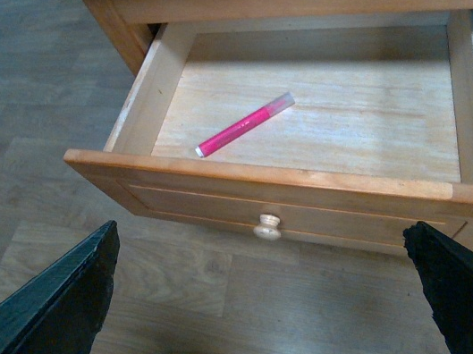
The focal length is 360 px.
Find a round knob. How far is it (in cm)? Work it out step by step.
Location: (268, 226)
Endpoints: (267, 214), (267, 240)
Size in pixels = 240 - 214 = 26 px
True size ≈ 2.3 cm
Distance = focal length × true size / size in pixels = 360 × 2.3 / 26 = 31.8 cm
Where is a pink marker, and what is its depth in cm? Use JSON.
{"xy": [243, 124], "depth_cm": 40.7}
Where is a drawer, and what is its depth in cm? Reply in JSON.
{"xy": [299, 182], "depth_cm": 25.5}
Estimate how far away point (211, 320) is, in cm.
60.8
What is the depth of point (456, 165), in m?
0.332
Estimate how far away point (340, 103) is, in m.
0.400
